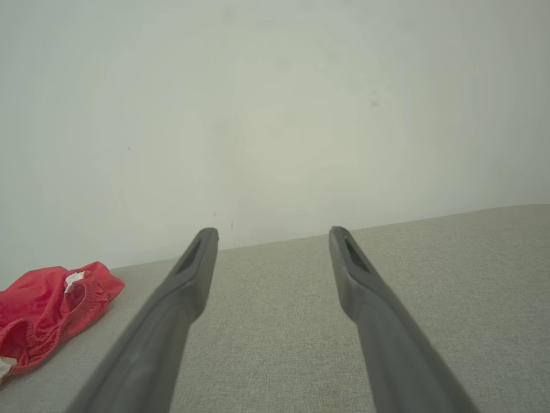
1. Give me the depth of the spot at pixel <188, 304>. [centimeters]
It's about 8 centimeters away.
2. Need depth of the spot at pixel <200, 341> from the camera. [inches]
Looks like 13 inches.
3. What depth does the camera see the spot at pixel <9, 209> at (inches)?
The depth is 32 inches.
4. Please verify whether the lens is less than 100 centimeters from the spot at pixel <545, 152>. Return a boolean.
True
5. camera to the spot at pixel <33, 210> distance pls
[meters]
Looks like 0.79 meters.
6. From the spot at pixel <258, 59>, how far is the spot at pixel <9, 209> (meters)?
approx 0.84 meters
